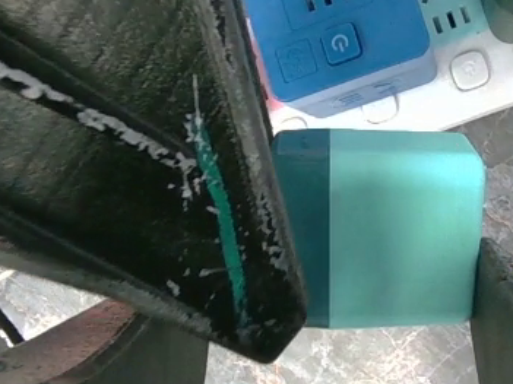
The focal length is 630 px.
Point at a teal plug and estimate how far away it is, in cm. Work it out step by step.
Position in the image: (382, 189)
Endpoints: (379, 132), (379, 326)
Size in pixels = 326 − 132 = 194 px
True size ≈ 4.1 cm
Depth = focal length × true size ÷ size in pixels = 630 × 4.1 ÷ 194 = 13.3 cm
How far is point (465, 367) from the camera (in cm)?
30.7
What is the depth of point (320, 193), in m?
0.13
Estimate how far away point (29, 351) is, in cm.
8.2
